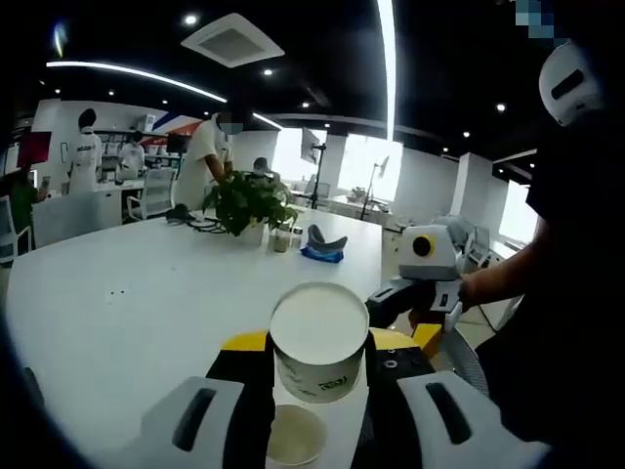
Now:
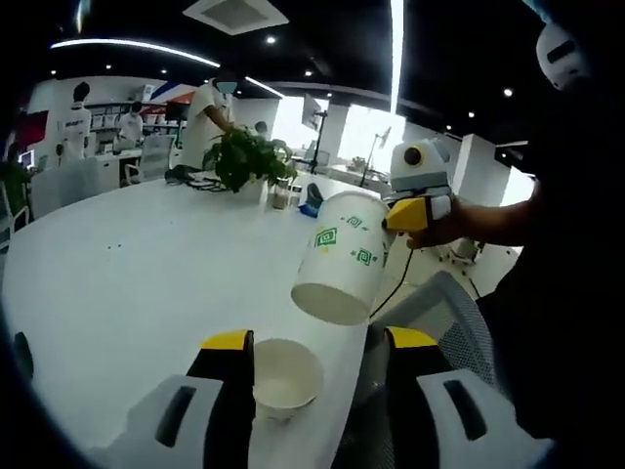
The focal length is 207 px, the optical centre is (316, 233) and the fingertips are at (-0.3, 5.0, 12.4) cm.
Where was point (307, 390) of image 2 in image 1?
[311, 450]
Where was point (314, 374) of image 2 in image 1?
[318, 435]
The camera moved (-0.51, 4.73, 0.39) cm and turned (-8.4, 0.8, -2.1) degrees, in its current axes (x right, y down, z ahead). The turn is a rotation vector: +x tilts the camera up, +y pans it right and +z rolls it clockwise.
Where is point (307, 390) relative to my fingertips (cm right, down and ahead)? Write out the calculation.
Match in image 1: (311, 450)
Lens distortion: too large to triangulate
Estimated depth ≈ 13.8 cm
Right of the camera ≈ -0.8 cm
Down from the camera ≈ 13.3 cm
From the fingertips = (right, down, depth) - fingertips = (-0.8, 13.3, 13.8) - (-0.3, 5.0, 12.4) = (-0.5, 8.3, 1.4) cm
Between the fingers? no
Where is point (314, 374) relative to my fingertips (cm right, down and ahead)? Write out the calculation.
Match in image 1: (318, 435)
Lens distortion: too large to triangulate
Estimated depth ≈ 15.2 cm
Right of the camera ≈ -0.2 cm
Down from the camera ≈ 12.5 cm
From the fingertips = (right, down, depth) - fingertips = (-0.2, 12.5, 15.2) - (-0.3, 5.0, 12.4) = (0.1, 7.5, 2.8) cm
Between the fingers? no
